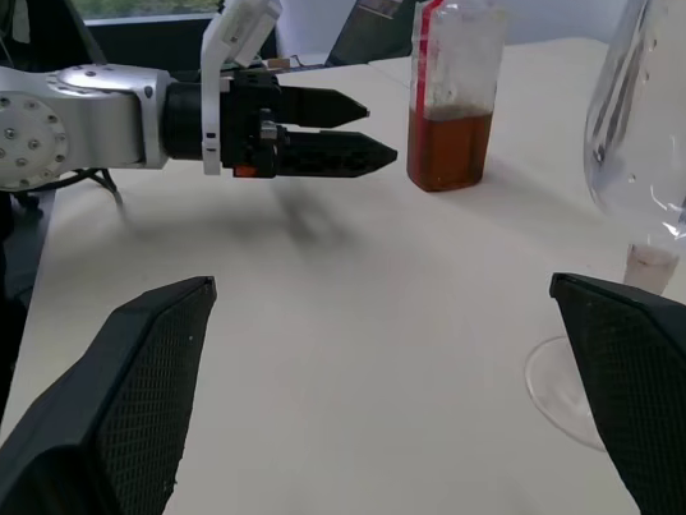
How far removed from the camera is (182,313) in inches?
3.27

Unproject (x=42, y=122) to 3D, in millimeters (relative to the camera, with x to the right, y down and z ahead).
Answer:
(-172, -77, 281)

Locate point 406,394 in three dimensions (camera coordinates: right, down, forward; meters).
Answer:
(0.029, 0.062, 0.229)

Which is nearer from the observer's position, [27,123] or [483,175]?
[27,123]

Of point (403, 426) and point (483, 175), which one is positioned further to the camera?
point (483, 175)

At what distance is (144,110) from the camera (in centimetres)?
30.3

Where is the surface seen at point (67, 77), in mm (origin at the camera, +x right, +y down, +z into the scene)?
(-168, -110, 298)

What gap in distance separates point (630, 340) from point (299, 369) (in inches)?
7.06

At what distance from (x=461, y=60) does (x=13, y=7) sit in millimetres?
940

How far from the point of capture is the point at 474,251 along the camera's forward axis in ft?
1.060

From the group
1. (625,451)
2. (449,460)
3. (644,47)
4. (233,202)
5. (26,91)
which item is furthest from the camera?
(233,202)

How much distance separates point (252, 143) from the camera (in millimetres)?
311

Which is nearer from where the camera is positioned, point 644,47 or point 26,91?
point 644,47

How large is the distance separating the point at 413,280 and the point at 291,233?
9.2 cm

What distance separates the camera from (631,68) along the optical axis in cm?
15.0

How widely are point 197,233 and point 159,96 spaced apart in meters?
0.091

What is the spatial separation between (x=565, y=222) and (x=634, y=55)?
0.217 m

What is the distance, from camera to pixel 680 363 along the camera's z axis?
68 millimetres

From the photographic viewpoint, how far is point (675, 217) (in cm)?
16.1

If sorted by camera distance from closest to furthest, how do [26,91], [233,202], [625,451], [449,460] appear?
1. [625,451]
2. [449,460]
3. [26,91]
4. [233,202]

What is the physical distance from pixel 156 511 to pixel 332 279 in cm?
23.1

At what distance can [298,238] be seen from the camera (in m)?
0.336

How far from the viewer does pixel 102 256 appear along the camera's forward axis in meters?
0.317
